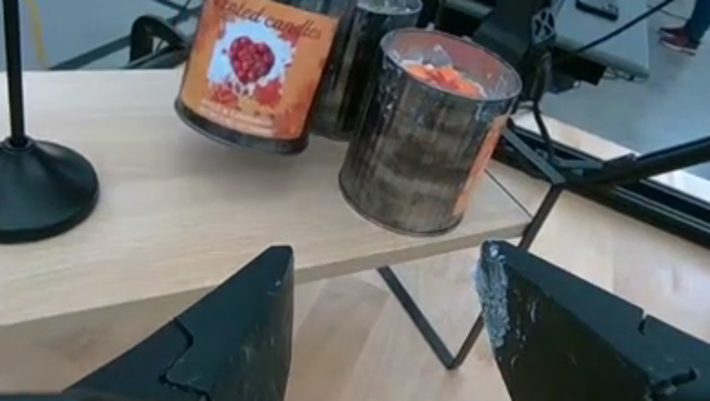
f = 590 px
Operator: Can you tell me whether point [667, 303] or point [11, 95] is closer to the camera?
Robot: point [11, 95]
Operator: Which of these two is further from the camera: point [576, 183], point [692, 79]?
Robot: point [692, 79]
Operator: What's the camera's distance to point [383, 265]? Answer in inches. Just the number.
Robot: 12.5
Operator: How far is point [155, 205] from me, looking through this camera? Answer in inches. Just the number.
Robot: 11.6
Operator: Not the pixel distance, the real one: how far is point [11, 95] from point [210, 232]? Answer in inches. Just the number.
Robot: 4.2
